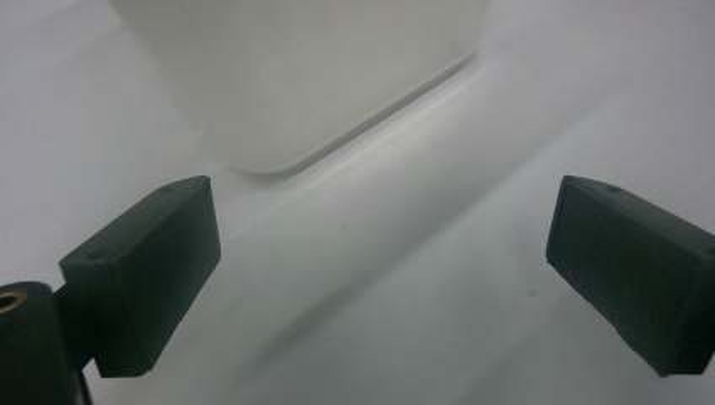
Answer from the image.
Q: Looking at this photo, what's the depth of the surface at x=634, y=264?
A: 6.8 centimeters, roughly.
Q: Pick the nearer of the surface at x=569, y=377 and the surface at x=27, y=275.
A: Should be the surface at x=569, y=377.
Q: If you measured straight from the surface at x=634, y=264 to the surface at x=125, y=172 with a ruler, what would you get?
A: Somewhere around 18.8 centimeters.
